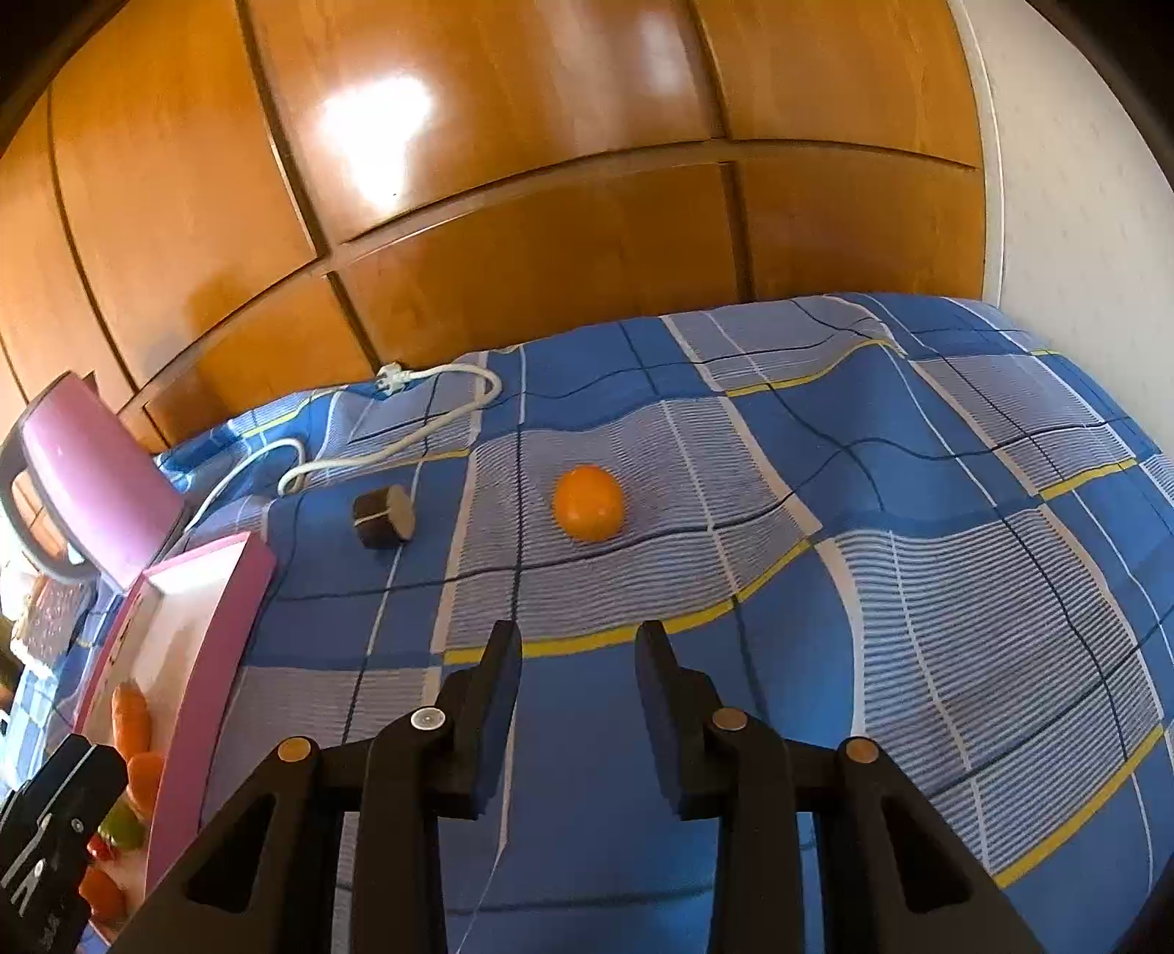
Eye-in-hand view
> When the small orange fruit at column 588, row 498 is moved to the blue checked cloth at column 894, row 521, does it go right or left in the photo?
Right
> Please say whether the small orange fruit at column 588, row 498 is narrow enough for gripper fingers that open to 0.014 meters.
No
